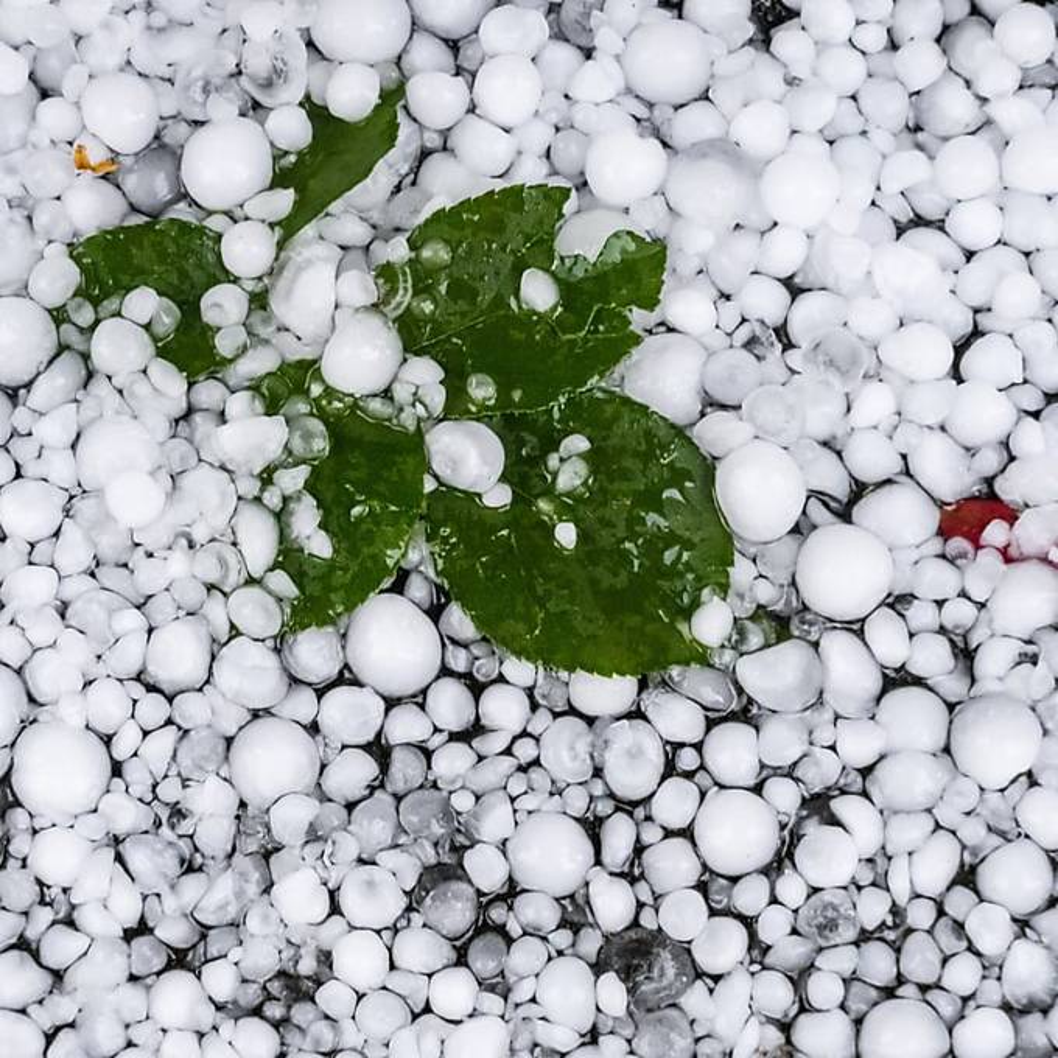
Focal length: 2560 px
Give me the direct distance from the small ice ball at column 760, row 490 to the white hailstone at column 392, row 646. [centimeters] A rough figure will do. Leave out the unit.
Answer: 6
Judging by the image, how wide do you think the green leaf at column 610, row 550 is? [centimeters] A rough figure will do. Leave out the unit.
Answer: 4
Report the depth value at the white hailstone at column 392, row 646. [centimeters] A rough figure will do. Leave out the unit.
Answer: 38
